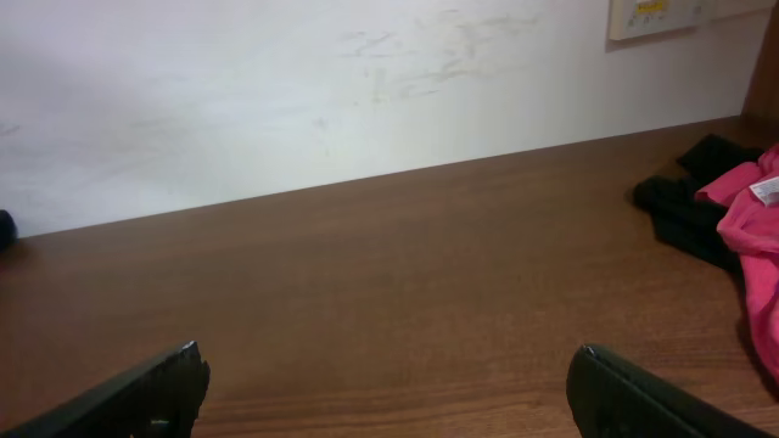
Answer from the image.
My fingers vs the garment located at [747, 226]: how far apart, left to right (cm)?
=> 31.2 cm right
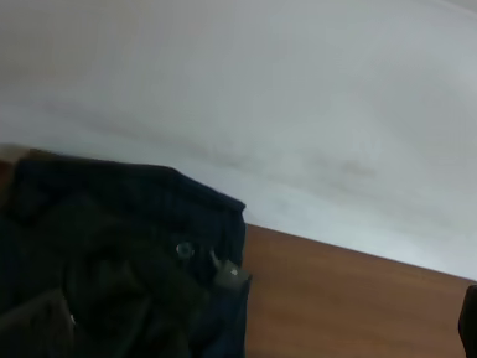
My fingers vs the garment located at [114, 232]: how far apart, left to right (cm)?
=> 14.4 cm left
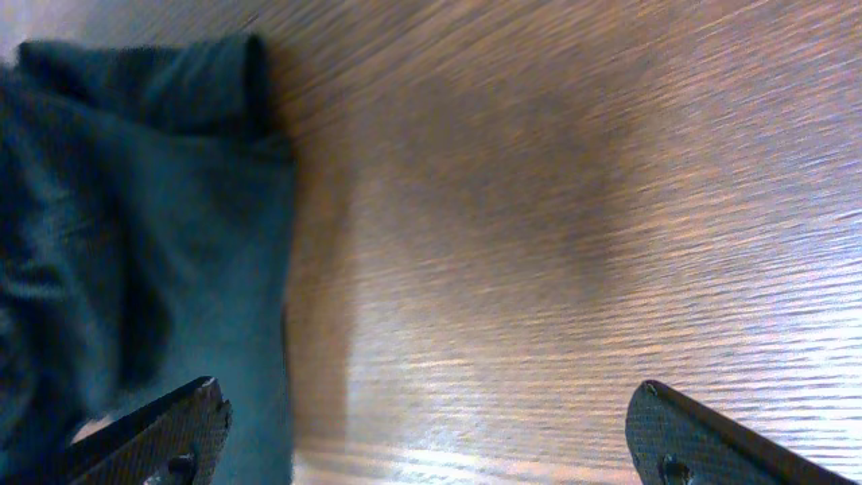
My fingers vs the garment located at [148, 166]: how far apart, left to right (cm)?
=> 11.0 cm left
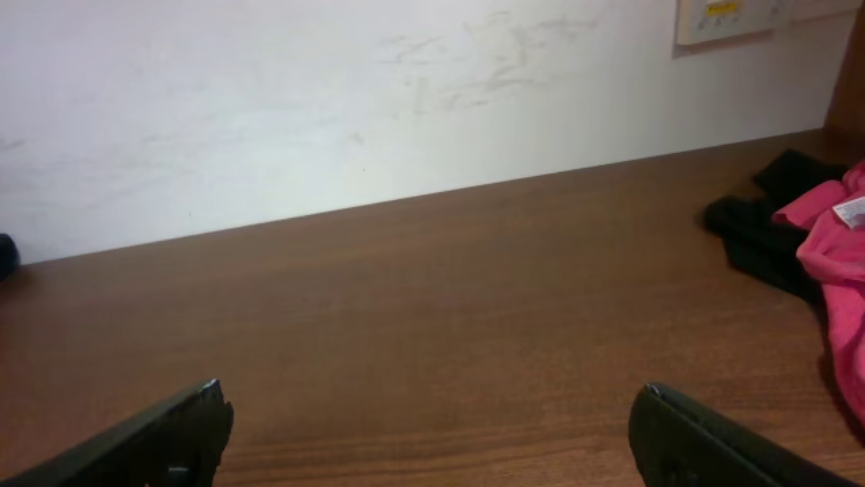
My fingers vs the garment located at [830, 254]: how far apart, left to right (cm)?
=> 30.8 cm right
